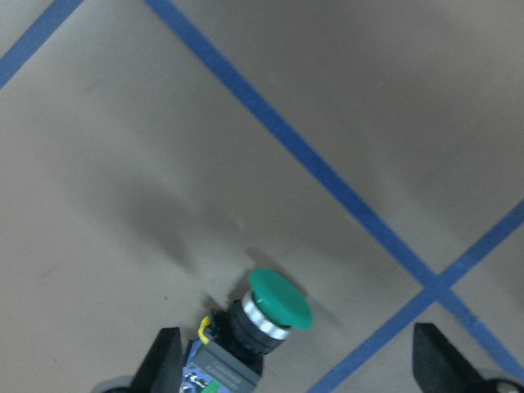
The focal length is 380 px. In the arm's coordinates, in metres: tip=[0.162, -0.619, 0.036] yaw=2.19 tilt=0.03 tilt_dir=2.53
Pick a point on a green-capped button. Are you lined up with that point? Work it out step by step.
Green-capped button: at (277, 298)
Going straight down, the gripper lands at: (289, 312)
Gap right in the picture ≈ -0.006 m
Gap up in the picture ≈ 0.005 m
Picture right, in the arm's axes = (cos(yaw), sin(yaw)) = (cos(2.19), sin(2.19)) = (-0.580, 0.814)
Picture up, in the arm's axes = (-sin(yaw), cos(yaw)) = (-0.814, -0.580)
Move = gap right × picture right + gap up × picture up = -0.006 × (-0.580, 0.814) + 0.005 × (-0.814, -0.580) = (-0.001, -0.008) m
New position = tip + move = (0.162, -0.619) + (-0.001, -0.008) = (0.161, -0.627) m
Length of the move = √((-0.001)² + (-0.008)²) = 0.008 m
Lined up (within 0.02 m)? 0.008 < 0.02, so yes
